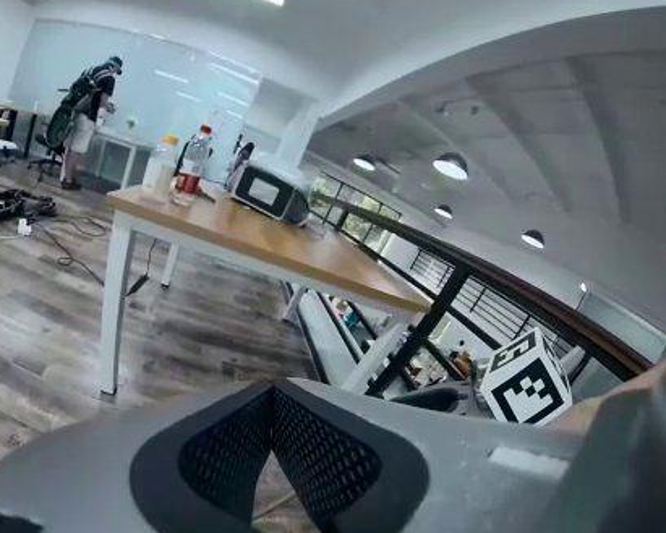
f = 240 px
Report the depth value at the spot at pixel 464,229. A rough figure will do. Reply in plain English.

Close to 7.3 meters.

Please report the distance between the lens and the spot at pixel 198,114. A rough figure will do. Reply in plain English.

2.9 meters.

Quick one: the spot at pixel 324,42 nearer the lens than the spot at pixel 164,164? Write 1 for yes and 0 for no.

0

